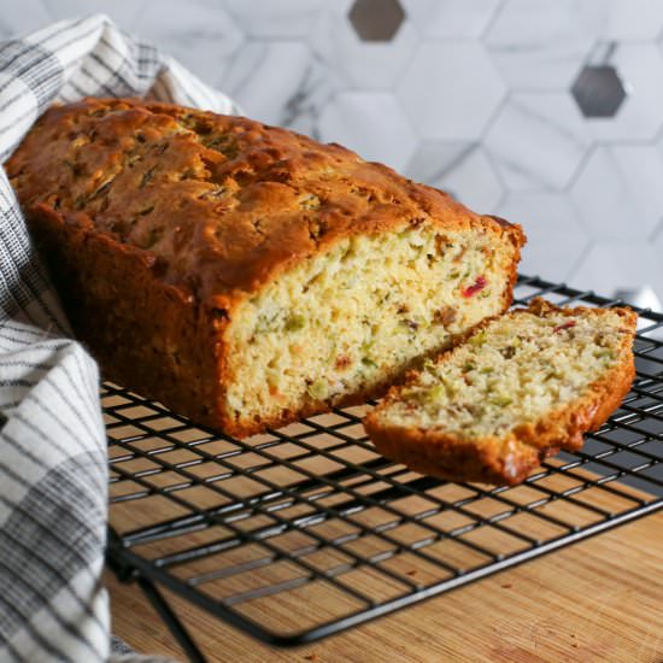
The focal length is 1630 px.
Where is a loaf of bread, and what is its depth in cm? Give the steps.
Pixel: (248, 258)
Opposite edges: (21, 200), (502, 309)
Size in the image = sqrt((502 - 21)^2 + (309 - 200)^2) = 493 px
Real size: about 17.5 cm
Distance from the camera = focal length * real size / size in the image = 1630 * 17.5 / 493 = 57.9 cm
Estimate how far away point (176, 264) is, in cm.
55.7
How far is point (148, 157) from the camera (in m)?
0.613
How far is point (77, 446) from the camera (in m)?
0.484
